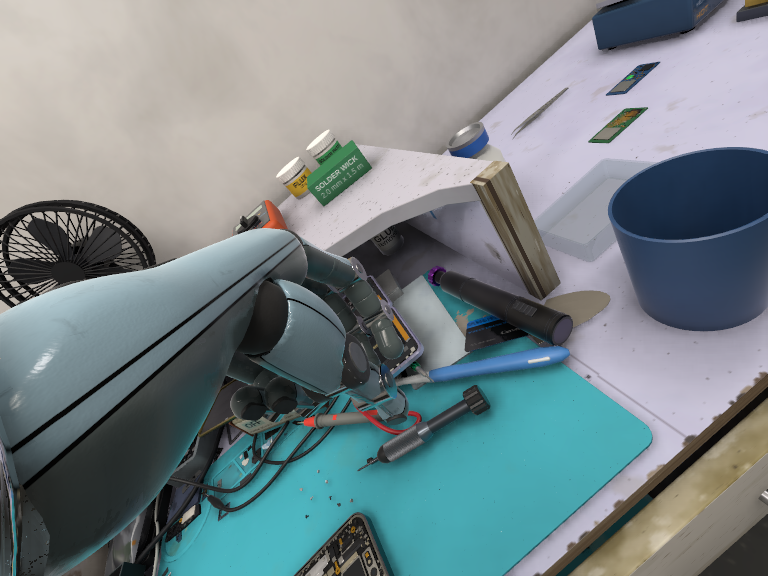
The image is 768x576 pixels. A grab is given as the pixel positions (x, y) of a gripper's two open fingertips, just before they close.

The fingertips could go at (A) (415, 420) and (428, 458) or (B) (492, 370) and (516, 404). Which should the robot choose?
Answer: A

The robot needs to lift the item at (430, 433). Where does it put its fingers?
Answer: [[417, 418], [430, 458]]

